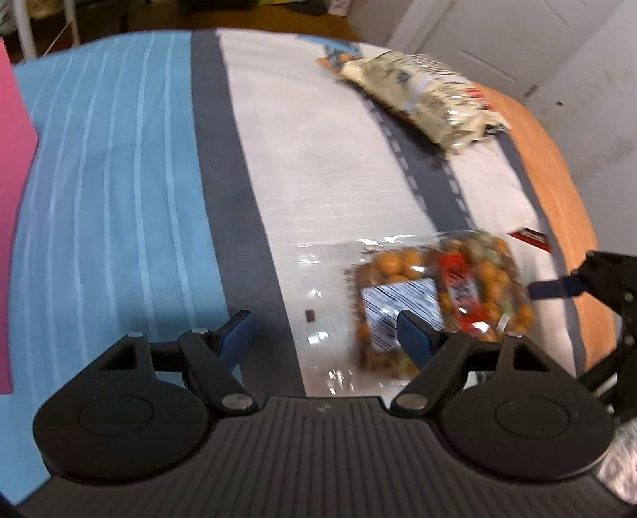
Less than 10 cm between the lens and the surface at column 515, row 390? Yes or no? Yes
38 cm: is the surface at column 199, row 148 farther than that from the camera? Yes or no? No
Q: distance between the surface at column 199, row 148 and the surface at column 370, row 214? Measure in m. 0.13 m
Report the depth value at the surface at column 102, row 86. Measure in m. 0.18 m
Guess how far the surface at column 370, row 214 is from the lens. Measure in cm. 21 cm
